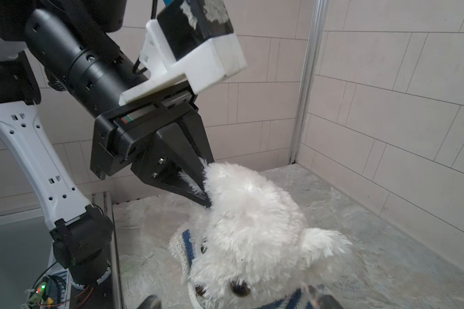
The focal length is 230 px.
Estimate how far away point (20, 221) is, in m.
0.601
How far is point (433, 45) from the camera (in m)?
0.544
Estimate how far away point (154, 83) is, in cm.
14.9
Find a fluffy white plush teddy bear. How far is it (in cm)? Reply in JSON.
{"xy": [247, 250], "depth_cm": 15.4}
